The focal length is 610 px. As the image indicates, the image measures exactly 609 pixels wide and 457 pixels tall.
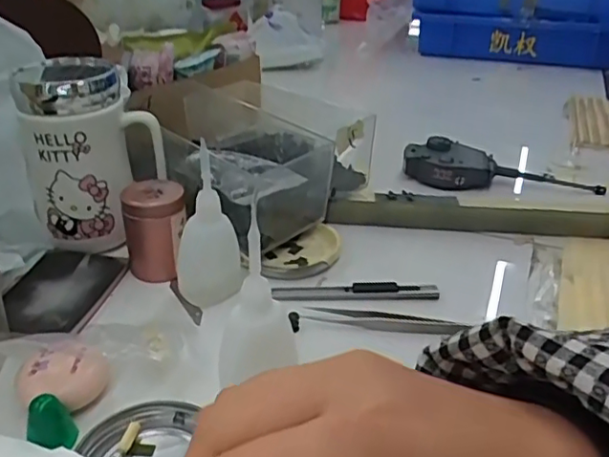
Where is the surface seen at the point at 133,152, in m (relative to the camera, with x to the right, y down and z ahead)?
(-0.136, -0.060, 0.480)

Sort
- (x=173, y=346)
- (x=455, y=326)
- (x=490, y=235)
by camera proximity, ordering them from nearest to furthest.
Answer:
(x=173, y=346)
(x=455, y=326)
(x=490, y=235)

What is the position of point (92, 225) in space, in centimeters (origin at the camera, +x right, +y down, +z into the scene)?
(-16.2, -0.3, 46.1)

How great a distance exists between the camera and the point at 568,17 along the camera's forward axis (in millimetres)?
847

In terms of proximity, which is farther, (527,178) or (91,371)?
(527,178)

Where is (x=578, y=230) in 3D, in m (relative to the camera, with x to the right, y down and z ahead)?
(0.230, 0.002, 0.513)

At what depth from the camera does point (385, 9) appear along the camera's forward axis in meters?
1.10

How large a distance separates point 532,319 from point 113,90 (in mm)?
346

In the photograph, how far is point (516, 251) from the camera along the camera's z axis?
1.657ft

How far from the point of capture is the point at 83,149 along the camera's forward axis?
0.43 metres

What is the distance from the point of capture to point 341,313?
411mm

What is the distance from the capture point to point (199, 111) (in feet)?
1.90

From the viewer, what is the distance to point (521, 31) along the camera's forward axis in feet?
3.37

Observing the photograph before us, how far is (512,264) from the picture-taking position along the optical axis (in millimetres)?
481

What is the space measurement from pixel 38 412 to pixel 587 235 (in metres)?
0.44

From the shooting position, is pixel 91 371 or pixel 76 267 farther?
pixel 76 267

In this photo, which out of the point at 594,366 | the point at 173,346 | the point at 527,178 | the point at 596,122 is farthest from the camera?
the point at 596,122

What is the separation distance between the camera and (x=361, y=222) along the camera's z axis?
1.752 ft

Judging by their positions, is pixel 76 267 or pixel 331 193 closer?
pixel 76 267

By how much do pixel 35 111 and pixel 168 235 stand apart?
0.13 m

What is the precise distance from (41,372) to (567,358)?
269 mm

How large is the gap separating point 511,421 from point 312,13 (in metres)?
1.02

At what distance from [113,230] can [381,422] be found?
0.36 m
